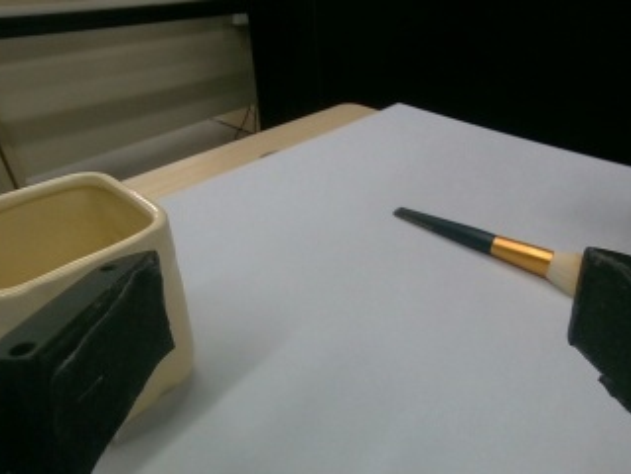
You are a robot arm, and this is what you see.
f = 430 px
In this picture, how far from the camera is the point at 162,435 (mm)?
225
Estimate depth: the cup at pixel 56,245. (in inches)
9.2
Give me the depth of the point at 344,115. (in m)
0.684
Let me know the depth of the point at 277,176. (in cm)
46.8
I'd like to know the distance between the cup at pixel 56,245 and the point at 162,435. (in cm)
11.6
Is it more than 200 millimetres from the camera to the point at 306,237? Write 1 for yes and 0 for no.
1
